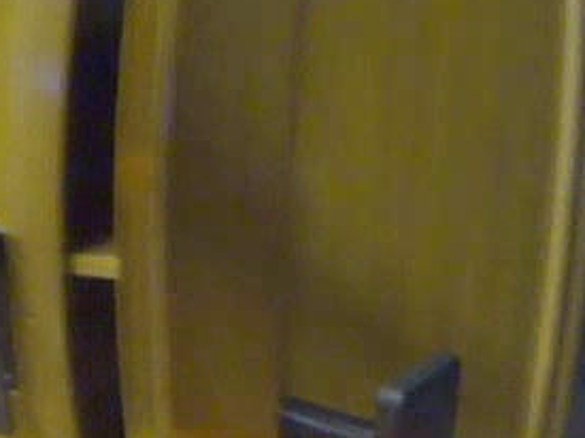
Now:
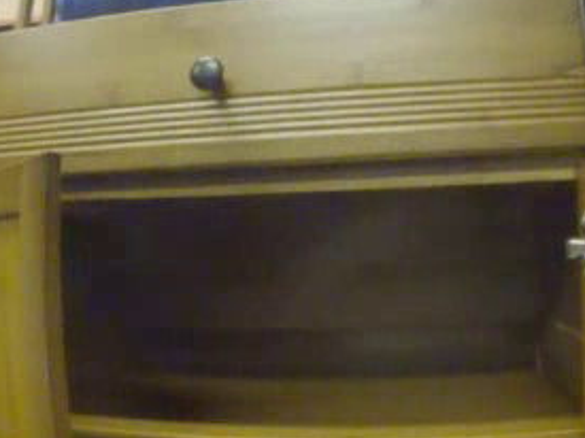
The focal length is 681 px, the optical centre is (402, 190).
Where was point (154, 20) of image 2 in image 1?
out of view
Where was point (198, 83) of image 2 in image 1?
out of view
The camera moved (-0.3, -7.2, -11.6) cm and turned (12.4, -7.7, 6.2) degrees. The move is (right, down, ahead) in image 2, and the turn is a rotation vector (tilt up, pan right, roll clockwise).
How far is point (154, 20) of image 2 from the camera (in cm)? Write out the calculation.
Match in image 1: out of view, so can't triangulate
Depth ≈ 47.2 cm
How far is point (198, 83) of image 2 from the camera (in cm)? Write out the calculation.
Match in image 1: out of view, so can't triangulate
Depth ≈ 44.8 cm
